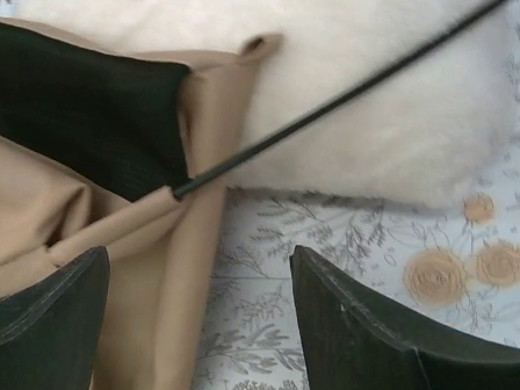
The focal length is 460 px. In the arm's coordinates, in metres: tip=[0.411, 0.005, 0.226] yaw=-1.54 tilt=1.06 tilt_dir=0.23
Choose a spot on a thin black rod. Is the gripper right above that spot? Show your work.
Thin black rod: pixel (489, 7)
Going straight down, the gripper lands at: (296, 263)
Error right in the picture ≈ 0.116 m
Error up in the picture ≈ 0.125 m
Picture right, in the arm's axes = (cos(yaw), sin(yaw)) = (cos(-1.54), sin(-1.54)) = (0.031, -1.000)
Picture up, in the arm's axes = (-sin(yaw), cos(yaw)) = (1.000, 0.031)
Move = error right × picture right + error up × picture up = 0.116 × (0.031, -1.000) + 0.125 × (1.000, 0.031) = (0.129, -0.112) m
Target = tip + move = (0.411, 0.005) + (0.129, -0.112) = (0.540, -0.107) m
Length of the move = √(0.129² + (-0.112)²) = 0.171 m
Lined up (within 0.02 m)? 0.171 ≥ 0.02, so no
